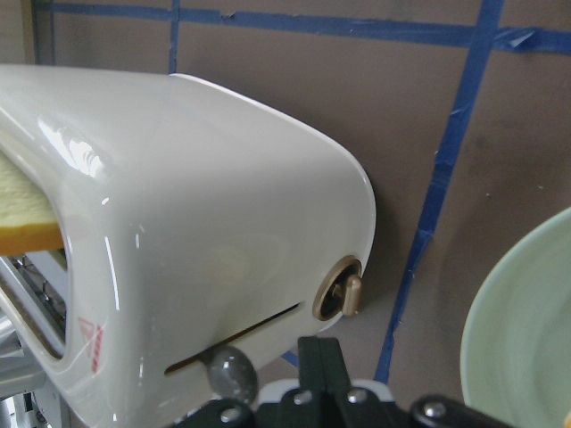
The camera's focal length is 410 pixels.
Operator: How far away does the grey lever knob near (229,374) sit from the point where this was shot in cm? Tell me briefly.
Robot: It's roughly 15.8 centimetres from the lens.
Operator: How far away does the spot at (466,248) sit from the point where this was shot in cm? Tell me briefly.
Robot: It's roughly 22.0 centimetres from the lens.
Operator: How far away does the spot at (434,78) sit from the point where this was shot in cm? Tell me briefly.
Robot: It's roughly 21.5 centimetres from the lens.
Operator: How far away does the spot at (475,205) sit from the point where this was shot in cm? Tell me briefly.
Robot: It's roughly 21.3 centimetres from the lens.
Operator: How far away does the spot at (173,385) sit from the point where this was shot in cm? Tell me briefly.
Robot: It's roughly 15.9 centimetres from the lens.
